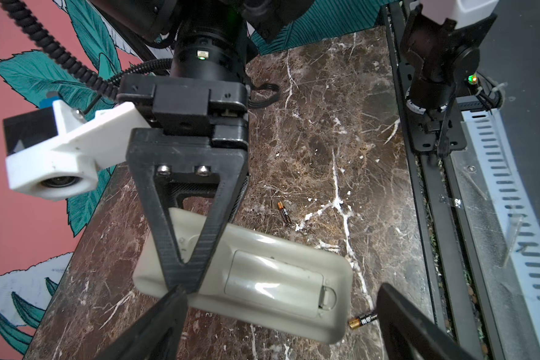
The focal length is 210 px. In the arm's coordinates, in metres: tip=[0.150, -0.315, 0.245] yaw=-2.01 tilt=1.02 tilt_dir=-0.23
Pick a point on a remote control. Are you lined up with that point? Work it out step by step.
Remote control: at (272, 279)
Where the gripper would land if it went straight down: (295, 297)
Gap right in the picture ≈ -0.012 m
Gap up in the picture ≈ 0.009 m
Picture right, in the arm's axes = (cos(yaw), sin(yaw)) = (cos(-2.01), sin(-2.01)) = (-0.425, -0.905)
Picture up, in the arm's axes = (-sin(yaw), cos(yaw)) = (0.905, -0.425)
Move = gap right * picture right + gap up * picture up = -0.012 * (-0.425, -0.905) + 0.009 * (0.905, -0.425) = (0.013, 0.007) m
Target = tip + move = (0.150, -0.315) + (0.013, 0.007) = (0.163, -0.308) m
Length of the move = sqrt(0.013^2 + 0.007^2) = 0.015 m
Lined up (within 0.02 m)? 0.015 < 0.02, so yes
